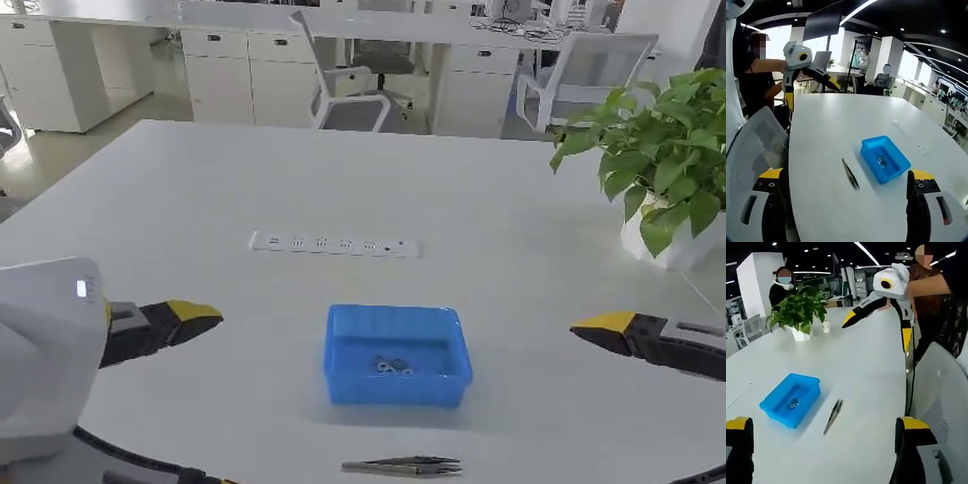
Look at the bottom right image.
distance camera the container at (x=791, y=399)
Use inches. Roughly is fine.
15

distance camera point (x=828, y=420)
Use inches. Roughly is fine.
13

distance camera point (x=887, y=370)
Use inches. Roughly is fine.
19

